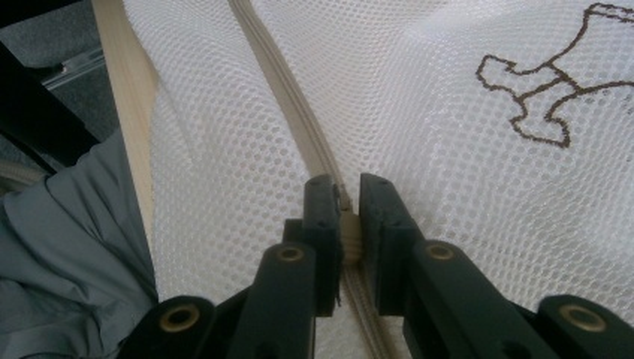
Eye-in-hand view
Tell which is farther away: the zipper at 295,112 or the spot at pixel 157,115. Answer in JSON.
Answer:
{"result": "spot at pixel 157,115"}
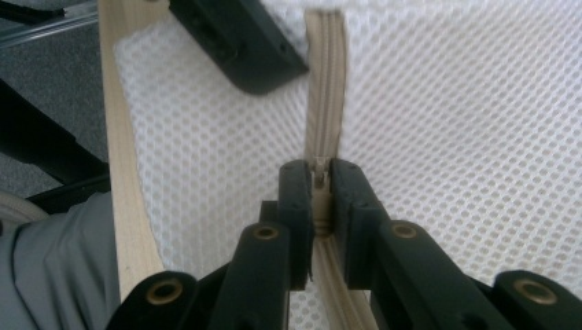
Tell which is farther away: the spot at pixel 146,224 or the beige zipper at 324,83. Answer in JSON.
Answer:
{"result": "spot at pixel 146,224"}
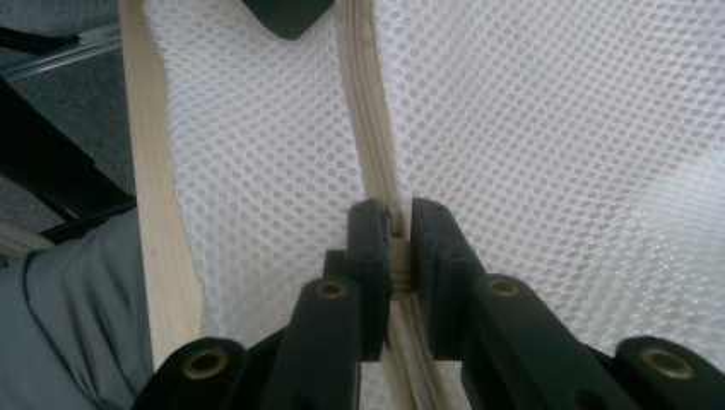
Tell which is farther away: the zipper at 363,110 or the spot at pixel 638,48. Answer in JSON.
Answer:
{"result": "spot at pixel 638,48"}
